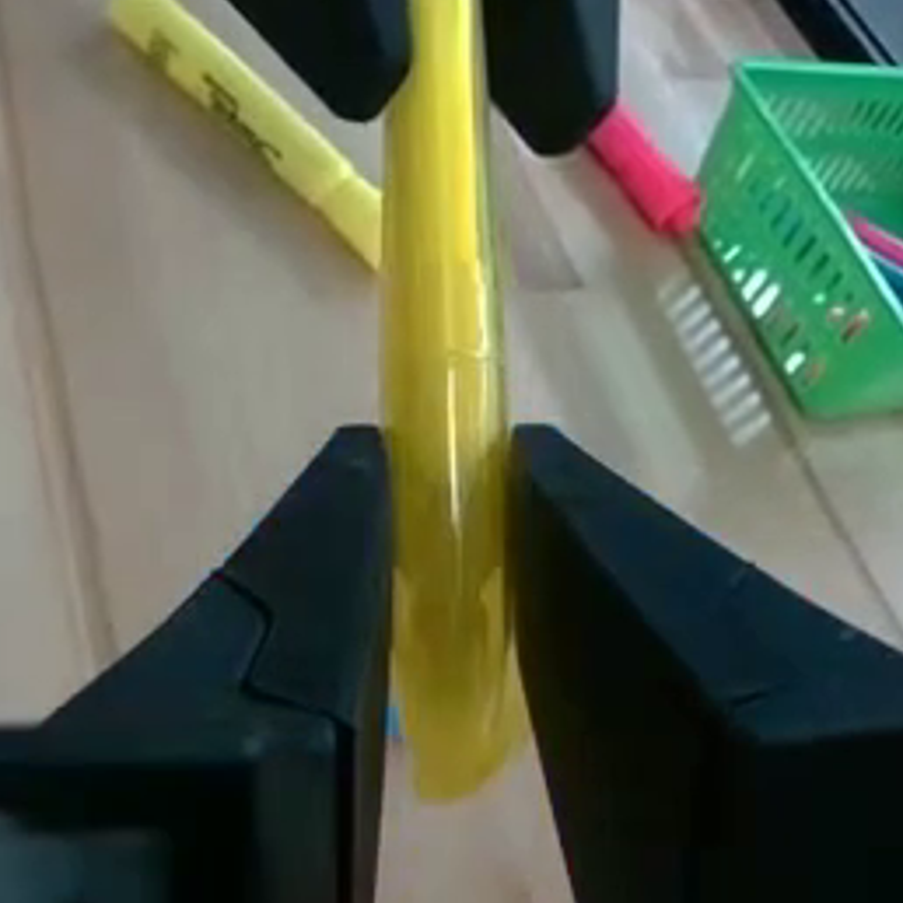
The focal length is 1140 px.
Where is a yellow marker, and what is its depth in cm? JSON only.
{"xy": [446, 421], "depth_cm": 10.5}
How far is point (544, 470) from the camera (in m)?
0.09
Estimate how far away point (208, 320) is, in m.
0.30
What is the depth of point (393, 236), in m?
0.12
